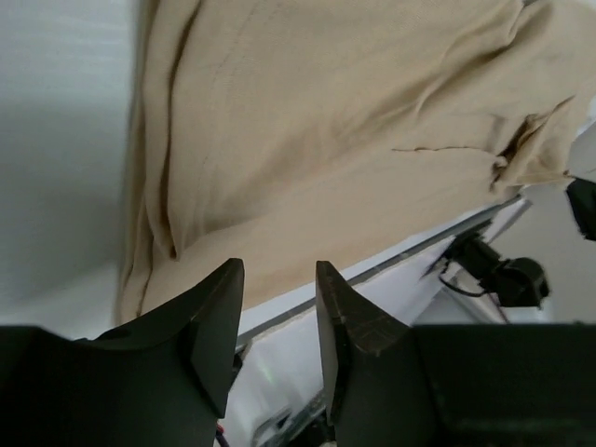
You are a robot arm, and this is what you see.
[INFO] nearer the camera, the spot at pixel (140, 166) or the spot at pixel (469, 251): the spot at pixel (140, 166)
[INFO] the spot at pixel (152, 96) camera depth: 11.0 cm
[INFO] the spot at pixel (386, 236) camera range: 34.2 cm
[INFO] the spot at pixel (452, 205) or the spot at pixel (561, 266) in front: the spot at pixel (452, 205)
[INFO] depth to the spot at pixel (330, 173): 17.9 cm
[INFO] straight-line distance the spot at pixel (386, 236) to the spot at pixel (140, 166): 25.9 cm
